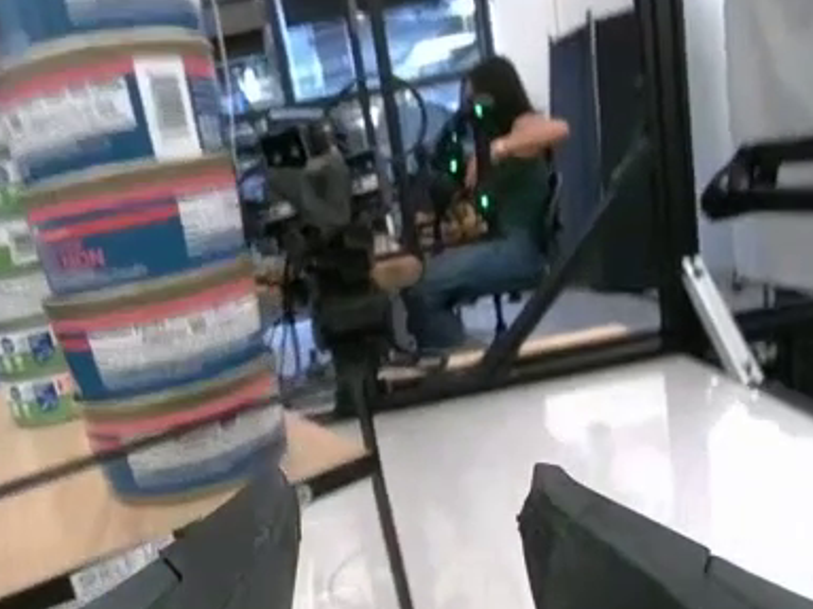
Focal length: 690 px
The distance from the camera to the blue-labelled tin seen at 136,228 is 24 centimeters.
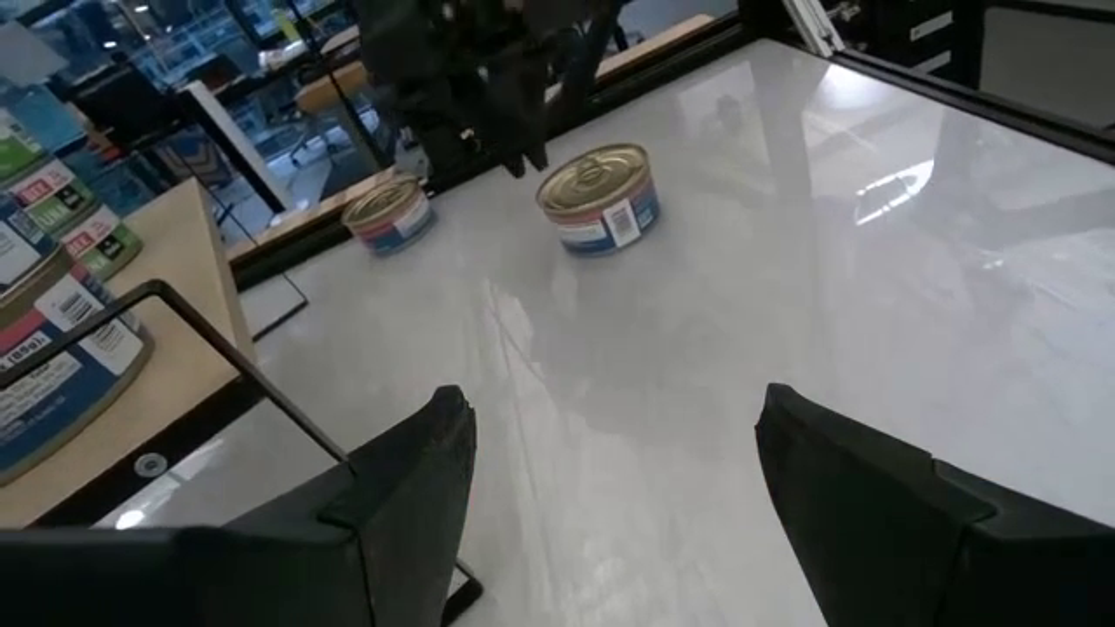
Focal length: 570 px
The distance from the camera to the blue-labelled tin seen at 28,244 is 18 centimeters.
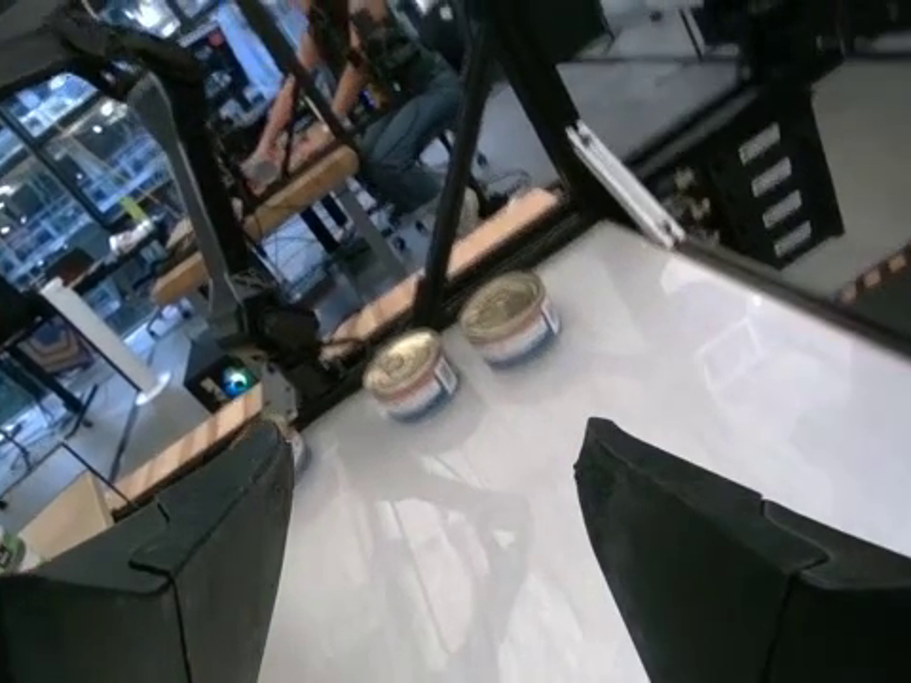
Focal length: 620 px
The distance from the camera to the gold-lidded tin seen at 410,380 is 55 centimeters.
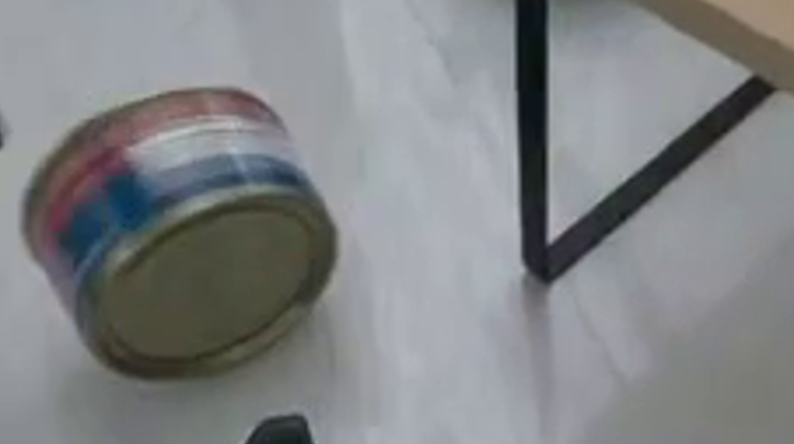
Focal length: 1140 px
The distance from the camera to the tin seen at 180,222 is 31 centimeters.
